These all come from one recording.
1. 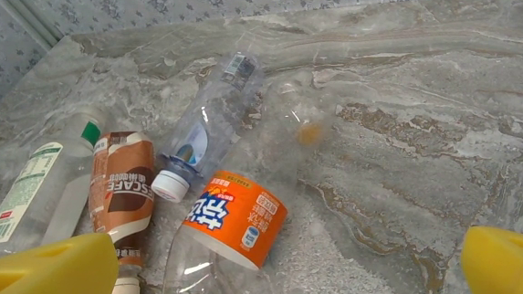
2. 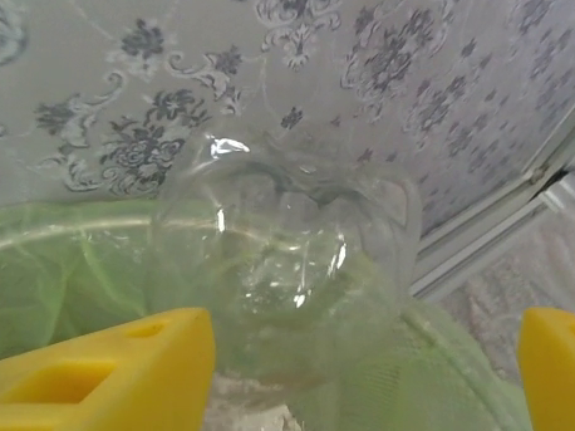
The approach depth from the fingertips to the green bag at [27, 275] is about 5.7 centimetres.
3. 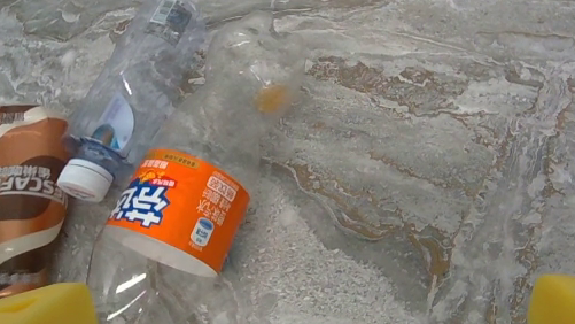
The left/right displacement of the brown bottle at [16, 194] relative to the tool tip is 18.7 centimetres to the left.
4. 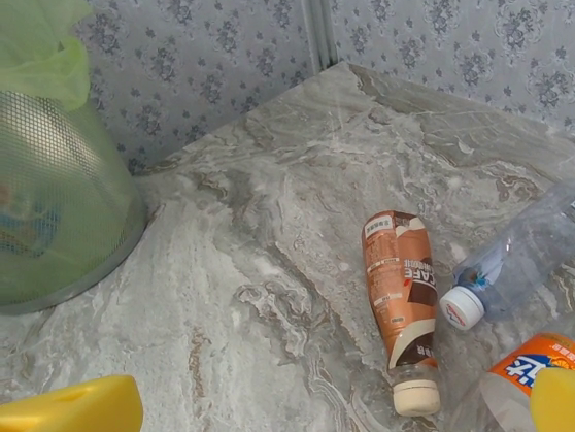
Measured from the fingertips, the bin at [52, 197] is 38.2 centimetres away.
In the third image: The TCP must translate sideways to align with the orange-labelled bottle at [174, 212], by 7.0 centimetres to the left.
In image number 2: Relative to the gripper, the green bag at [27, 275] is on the left.
